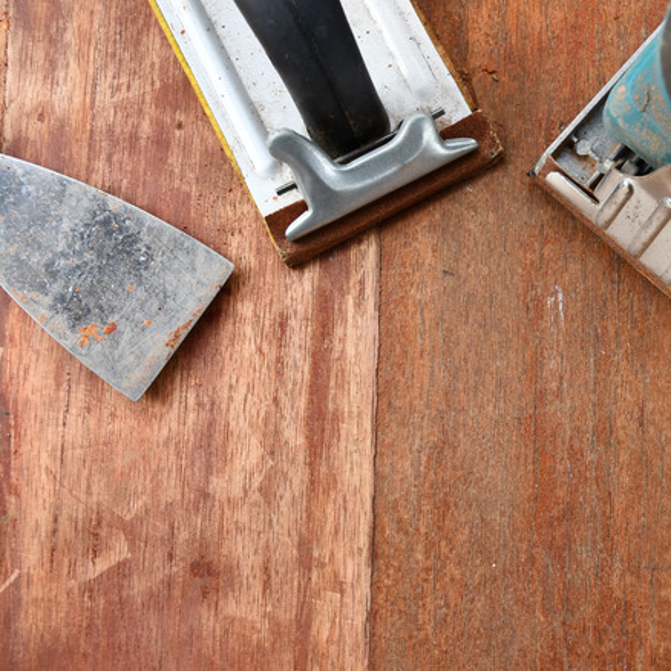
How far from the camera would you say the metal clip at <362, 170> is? 0.335 meters
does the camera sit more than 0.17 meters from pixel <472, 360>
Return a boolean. true
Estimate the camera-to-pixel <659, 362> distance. 0.357 meters
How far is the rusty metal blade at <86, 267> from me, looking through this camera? 0.351 meters
